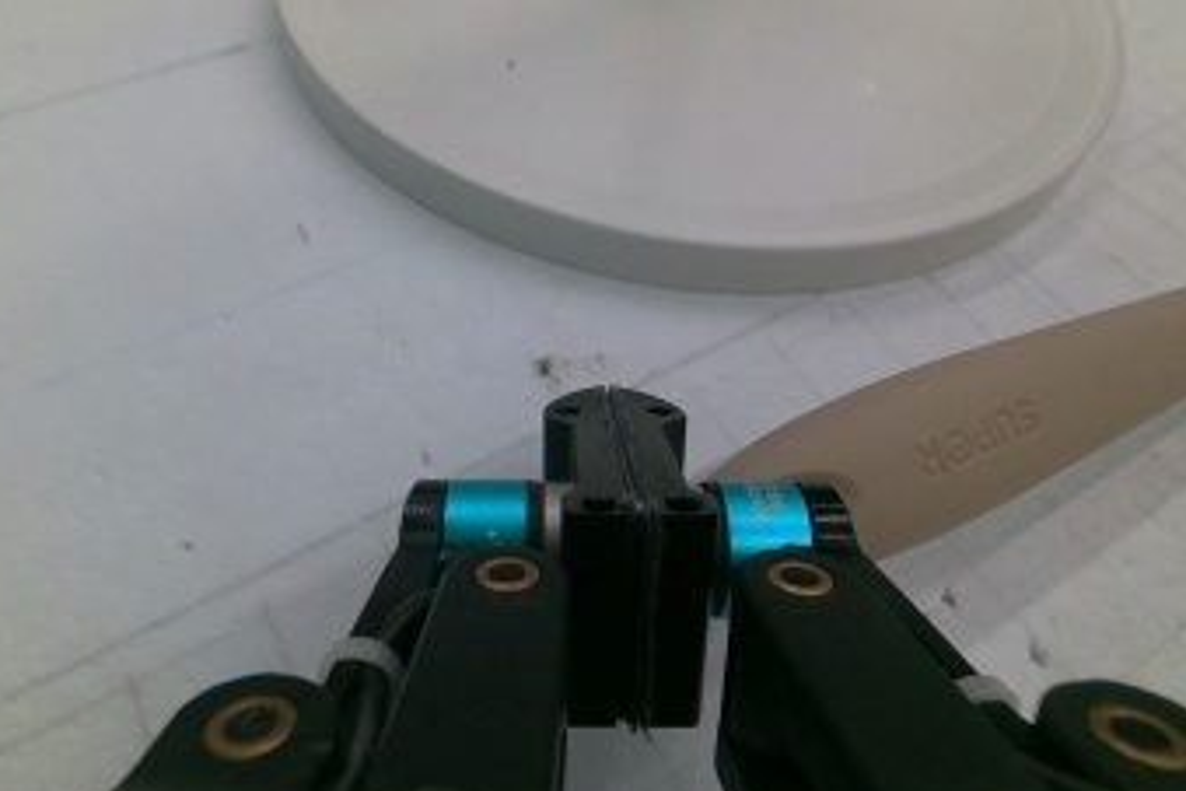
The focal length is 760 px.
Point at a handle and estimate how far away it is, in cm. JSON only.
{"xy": [1002, 425], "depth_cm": 9.9}
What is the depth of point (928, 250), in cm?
14.9
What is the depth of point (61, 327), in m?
0.14
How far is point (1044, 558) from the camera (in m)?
0.12
